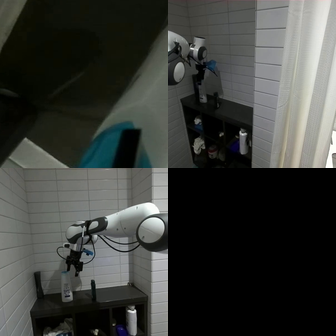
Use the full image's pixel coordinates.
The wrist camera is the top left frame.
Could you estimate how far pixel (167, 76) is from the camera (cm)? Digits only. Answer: 22.0
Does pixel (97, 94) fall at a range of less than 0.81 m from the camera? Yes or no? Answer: Yes
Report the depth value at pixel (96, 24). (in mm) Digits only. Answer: 396
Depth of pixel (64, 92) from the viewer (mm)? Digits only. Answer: 448
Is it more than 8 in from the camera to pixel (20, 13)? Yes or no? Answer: Yes
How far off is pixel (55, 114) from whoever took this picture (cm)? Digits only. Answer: 46.6
